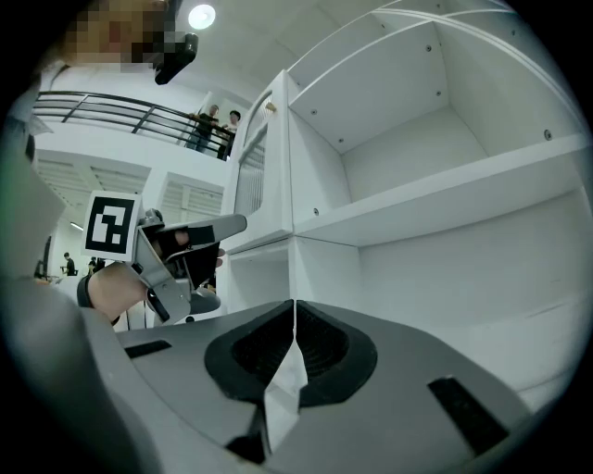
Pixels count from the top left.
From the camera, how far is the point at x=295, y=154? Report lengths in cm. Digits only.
23.5
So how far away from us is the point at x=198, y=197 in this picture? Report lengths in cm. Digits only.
205.2
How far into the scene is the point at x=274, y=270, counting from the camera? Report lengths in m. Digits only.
0.460
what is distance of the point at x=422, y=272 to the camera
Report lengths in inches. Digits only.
9.2
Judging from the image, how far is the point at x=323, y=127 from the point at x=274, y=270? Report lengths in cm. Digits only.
46.0
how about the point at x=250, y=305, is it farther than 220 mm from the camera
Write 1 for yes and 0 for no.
1
